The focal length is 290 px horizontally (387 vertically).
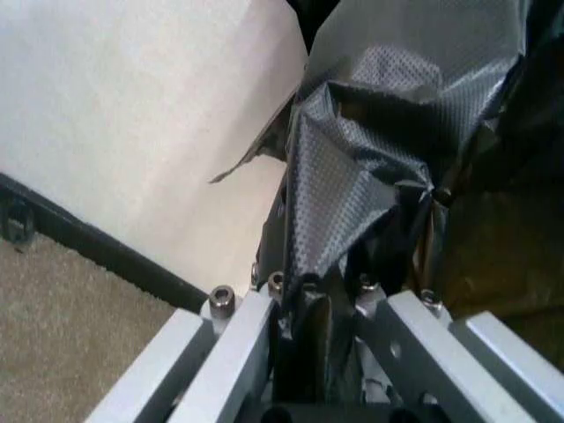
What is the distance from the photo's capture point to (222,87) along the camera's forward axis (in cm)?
31.2

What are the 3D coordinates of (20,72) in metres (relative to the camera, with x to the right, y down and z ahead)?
(-0.271, -0.109, 0.292)

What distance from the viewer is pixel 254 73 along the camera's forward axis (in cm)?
30.7

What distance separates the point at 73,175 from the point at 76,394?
206 mm

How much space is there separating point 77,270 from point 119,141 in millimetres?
178

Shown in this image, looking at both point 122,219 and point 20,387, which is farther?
point 122,219

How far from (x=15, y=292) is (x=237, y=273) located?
28.8 cm

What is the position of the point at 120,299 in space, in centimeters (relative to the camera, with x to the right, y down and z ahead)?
(-25.0, 10.1, 43.8)

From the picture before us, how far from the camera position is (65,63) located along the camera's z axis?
29.0 cm

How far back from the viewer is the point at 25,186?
366 mm

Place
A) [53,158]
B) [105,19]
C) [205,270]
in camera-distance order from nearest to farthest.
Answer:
1. [105,19]
2. [53,158]
3. [205,270]

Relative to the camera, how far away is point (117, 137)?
0.336 m

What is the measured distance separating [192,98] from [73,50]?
0.119 m

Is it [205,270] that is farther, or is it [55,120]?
[205,270]

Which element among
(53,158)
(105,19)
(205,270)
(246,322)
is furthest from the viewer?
(205,270)

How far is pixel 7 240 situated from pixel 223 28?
1.145 feet

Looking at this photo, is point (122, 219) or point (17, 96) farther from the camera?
point (122, 219)

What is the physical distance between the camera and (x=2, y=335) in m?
0.324

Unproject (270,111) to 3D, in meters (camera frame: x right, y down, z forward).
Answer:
(-0.013, -0.088, 0.332)

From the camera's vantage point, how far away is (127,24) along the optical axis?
273 mm

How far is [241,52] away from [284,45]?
0.045 metres

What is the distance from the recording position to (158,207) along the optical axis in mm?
397

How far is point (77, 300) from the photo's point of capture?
39.5 cm
